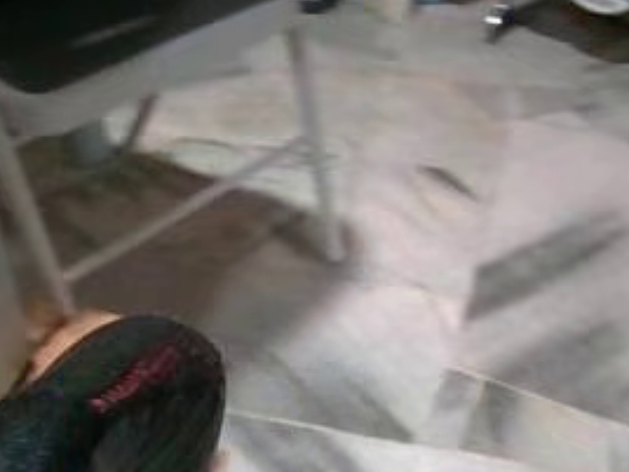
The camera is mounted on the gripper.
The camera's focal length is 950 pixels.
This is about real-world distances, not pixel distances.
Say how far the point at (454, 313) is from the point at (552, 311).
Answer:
0.13 meters.
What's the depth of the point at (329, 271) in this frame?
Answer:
1.28 meters.
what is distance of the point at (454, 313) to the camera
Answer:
1.22 meters.
